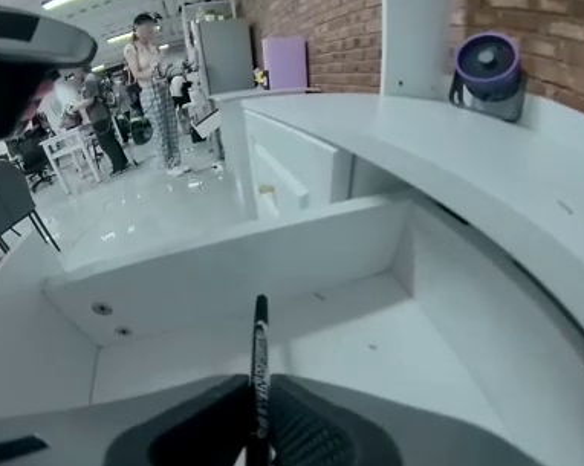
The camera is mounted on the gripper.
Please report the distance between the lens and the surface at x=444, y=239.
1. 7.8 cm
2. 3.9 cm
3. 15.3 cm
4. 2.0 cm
3
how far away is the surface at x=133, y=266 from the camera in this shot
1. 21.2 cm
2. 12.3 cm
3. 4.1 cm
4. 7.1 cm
2
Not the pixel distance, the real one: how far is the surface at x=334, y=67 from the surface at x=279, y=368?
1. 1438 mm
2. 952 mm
1
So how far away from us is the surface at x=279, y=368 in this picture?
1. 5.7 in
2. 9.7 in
1
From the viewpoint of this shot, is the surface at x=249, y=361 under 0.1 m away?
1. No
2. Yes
1
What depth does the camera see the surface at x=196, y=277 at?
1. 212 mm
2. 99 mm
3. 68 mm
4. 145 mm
4
